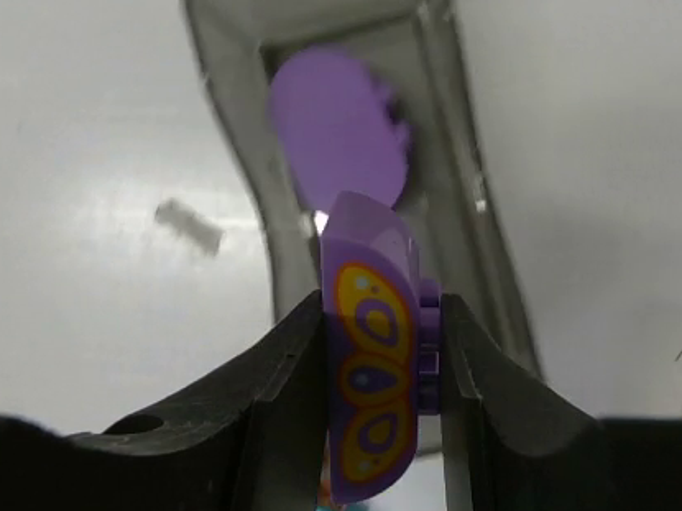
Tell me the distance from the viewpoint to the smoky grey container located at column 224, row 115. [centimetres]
26.5
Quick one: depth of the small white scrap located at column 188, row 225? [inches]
10.7
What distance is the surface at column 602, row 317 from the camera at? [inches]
9.8
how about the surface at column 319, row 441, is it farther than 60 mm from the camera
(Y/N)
Y
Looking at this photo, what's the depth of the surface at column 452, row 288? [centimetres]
25.6
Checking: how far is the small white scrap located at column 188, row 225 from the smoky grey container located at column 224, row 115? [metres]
0.047
